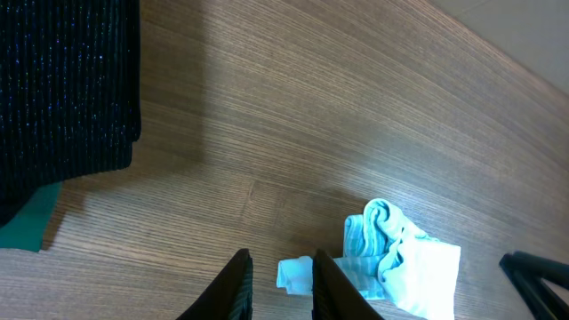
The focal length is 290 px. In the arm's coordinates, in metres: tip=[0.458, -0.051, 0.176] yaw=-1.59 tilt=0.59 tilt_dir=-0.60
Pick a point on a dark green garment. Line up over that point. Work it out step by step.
Dark green garment: at (22, 231)
Where the gripper would land: (213, 201)
Gap right in the picture ≈ -0.139 m
Gap up in the picture ≈ -0.017 m
Picture right, in the arm's axes = (cos(yaw), sin(yaw)) = (cos(-1.59), sin(-1.59)) = (-0.019, -1.000)
Picture up, in the arm's axes = (-sin(yaw), cos(yaw)) = (1.000, -0.019)
Move = gap right × picture right + gap up × picture up = -0.139 × (-0.019, -1.000) + (-0.017) × (1.000, -0.019) = (-0.014, 0.139) m
New position = tip + move = (0.458, -0.051) + (-0.014, 0.139) = (0.444, 0.088) m
Length of the move = √((-0.014)² + 0.139²) = 0.140 m
Lined up already (within 0.02 m)? 0.140 ≥ 0.02, so no
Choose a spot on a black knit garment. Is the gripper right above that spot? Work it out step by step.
Black knit garment: at (69, 40)
Where the gripper would land: (213, 201)
Gap right in the picture ≈ -0.078 m
Gap up in the picture ≈ 0.085 m
Picture right, in the arm's axes = (cos(yaw), sin(yaw)) = (cos(-1.59), sin(-1.59)) = (-0.019, -1.000)
Picture up, in the arm's axes = (-sin(yaw), cos(yaw)) = (1.000, -0.019)
Move = gap right × picture right + gap up × picture up = -0.078 × (-0.019, -1.000) + 0.085 × (1.000, -0.019) = (0.086, 0.076) m
New position = tip + move = (0.458, -0.051) + (0.086, 0.076) = (0.544, 0.025) m
Length of the move = √(0.086² + 0.076²) = 0.115 m
Lined up (within 0.02 m)? 0.115 ≥ 0.02, so no
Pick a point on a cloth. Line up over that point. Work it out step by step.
Cloth: at (389, 248)
Where the gripper would land: (213, 201)
Gap right in the picture ≈ 0.180 m
Gap up in the picture ≈ -0.053 m
Picture right, in the arm's axes = (cos(yaw), sin(yaw)) = (cos(-1.59), sin(-1.59)) = (-0.019, -1.000)
Picture up, in the arm's axes = (-sin(yaw), cos(yaw)) = (1.000, -0.019)
Move = gap right × picture right + gap up × picture up = 0.180 × (-0.019, -1.000) + (-0.053) × (1.000, -0.019) = (-0.056, -0.179) m
New position = tip + move = (0.458, -0.051) + (-0.056, -0.179) = (0.402, -0.230) m
Length of the move = √((-0.056)² + (-0.179)²) = 0.188 m
Lined up already (within 0.02 m)? 0.188 ≥ 0.02, so no
